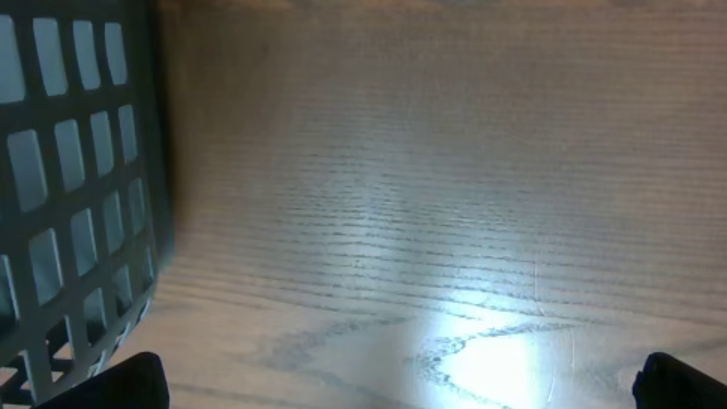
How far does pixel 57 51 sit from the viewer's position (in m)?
0.18

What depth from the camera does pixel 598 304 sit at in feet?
0.93

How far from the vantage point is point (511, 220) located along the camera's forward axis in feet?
0.91

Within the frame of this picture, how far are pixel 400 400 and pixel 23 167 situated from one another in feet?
0.84

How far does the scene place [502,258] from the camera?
284 millimetres

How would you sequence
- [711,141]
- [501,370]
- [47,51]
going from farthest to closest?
[501,370]
[711,141]
[47,51]

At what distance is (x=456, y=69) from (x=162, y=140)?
0.568 feet

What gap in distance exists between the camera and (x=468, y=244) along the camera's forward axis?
0.28m

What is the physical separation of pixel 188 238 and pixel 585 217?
23.9 centimetres

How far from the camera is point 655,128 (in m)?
0.25

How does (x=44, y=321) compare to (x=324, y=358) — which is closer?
(x=44, y=321)

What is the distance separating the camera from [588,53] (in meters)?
0.24

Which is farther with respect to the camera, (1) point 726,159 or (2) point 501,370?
(2) point 501,370

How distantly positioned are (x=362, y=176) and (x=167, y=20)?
134mm

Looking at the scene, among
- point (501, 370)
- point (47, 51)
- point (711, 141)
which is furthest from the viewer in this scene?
point (501, 370)

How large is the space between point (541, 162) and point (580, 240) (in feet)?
0.17

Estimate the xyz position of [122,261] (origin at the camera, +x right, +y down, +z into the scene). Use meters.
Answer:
(-0.113, 0.027, 0.236)

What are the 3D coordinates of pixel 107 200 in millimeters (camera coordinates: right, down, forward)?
(-111, -2, 219)

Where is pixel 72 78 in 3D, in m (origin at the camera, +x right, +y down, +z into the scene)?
(-0.110, -0.048, 0.192)

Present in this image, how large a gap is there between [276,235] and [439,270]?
0.333 feet

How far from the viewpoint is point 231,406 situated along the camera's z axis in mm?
347

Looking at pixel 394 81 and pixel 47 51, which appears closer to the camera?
pixel 47 51

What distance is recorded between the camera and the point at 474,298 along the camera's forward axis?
0.966 feet
